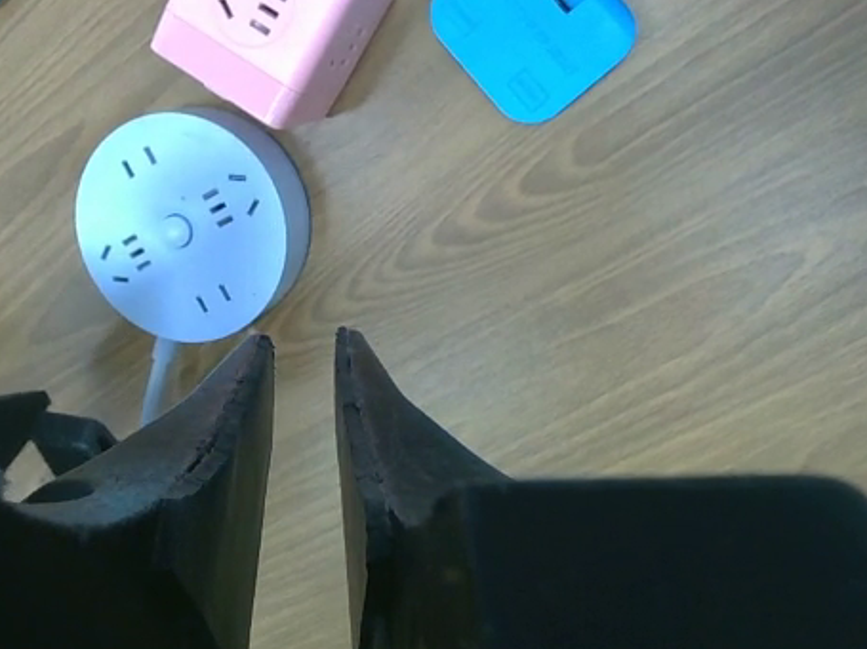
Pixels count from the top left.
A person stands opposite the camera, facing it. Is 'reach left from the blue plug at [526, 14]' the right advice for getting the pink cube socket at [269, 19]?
no
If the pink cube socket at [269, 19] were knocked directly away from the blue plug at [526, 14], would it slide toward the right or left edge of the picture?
left
